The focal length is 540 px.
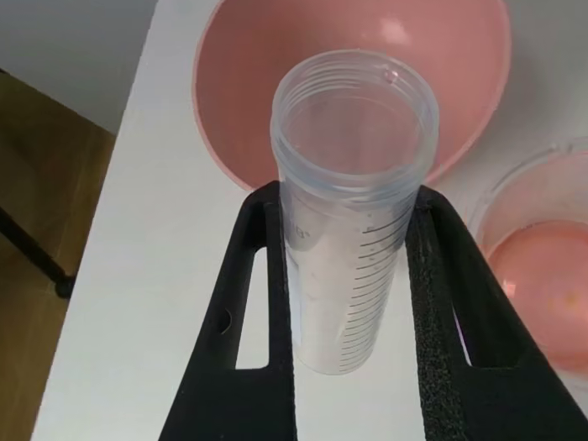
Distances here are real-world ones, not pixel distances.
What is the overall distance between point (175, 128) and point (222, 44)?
10.0cm

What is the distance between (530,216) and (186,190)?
209 mm

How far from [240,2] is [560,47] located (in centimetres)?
17.5

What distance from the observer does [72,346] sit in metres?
0.359

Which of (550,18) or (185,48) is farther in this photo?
(185,48)

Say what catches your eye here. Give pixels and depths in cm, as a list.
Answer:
- pink bowl (307,5): 29.9 cm

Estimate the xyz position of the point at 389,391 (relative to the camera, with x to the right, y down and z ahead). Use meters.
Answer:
(0.050, 0.090, 0.285)

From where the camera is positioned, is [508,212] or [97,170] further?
[97,170]

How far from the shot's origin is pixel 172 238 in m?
0.351

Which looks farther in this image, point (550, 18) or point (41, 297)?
point (41, 297)

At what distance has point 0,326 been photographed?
1371 mm

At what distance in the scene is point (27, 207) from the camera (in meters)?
1.439

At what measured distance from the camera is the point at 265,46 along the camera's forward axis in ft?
1.002

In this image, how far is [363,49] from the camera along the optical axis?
31.4cm

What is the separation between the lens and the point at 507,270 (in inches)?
10.77

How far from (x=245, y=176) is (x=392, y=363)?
0.125 meters

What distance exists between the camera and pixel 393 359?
28.8 cm

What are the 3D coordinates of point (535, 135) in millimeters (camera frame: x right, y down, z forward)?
(129, -45, 287)
